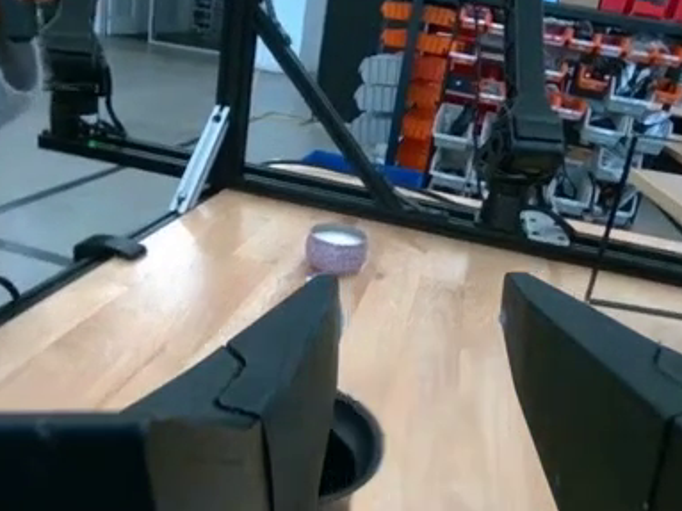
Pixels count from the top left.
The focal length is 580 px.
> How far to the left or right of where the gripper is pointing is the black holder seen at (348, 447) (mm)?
It comes to 14 millimeters left.
